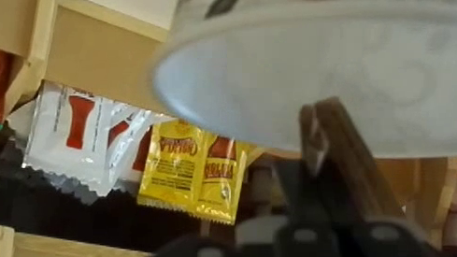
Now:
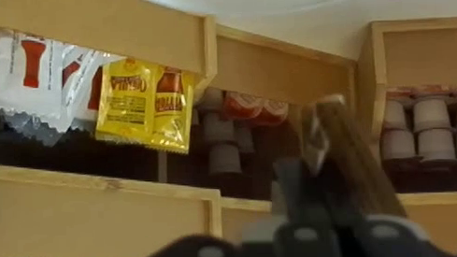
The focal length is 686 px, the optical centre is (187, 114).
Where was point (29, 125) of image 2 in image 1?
[68, 183]
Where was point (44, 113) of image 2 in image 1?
[85, 177]
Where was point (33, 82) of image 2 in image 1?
[76, 143]
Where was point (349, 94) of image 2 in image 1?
[413, 169]
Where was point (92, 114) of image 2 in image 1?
[137, 175]
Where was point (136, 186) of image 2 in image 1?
out of view
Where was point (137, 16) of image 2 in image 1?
hidden
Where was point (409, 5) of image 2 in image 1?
out of view
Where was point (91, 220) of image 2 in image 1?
out of view
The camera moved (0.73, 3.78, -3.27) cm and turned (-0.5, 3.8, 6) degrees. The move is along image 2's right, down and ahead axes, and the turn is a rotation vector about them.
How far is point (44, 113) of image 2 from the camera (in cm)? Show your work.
Match in image 1: (85, 177)
Lens distortion: small
Corrected for the turn = (85, 177) rotated by (0.5, -3.8, -6) degrees = (45, 185)
Shift in y = 185 − 113 = 72 px
Pixels from centre = 185 − 114 = 71 px
Depth = (focal length × move down − pixels from centre × move ahead) ÷ shift = (686 × 3.78 − 71 × (-3.27)) ÷ 72 = (2593.08 − (-232.17)) ÷ 72 = 2825.25 ÷ 72 = 39.2 cm
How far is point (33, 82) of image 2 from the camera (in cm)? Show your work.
Match in image 1: (76, 143)
Lens distortion: small
Corrected for the turn = (76, 143) rotated by (0.5, -3.8, -6) degrees = (32, 151)
Shift in y = 151 − 82 = 69 px
Pixels from centre = 151 − 114 = 37 px
Depth = (focal length × move down − pixels from centre × move ahead) ÷ shift = (686 × 3.78 − 37 × (-3.27)) ÷ 69 = (2593.08 − (-120.99)) ÷ 69 = 2714.07 ÷ 69 = 39.3 cm
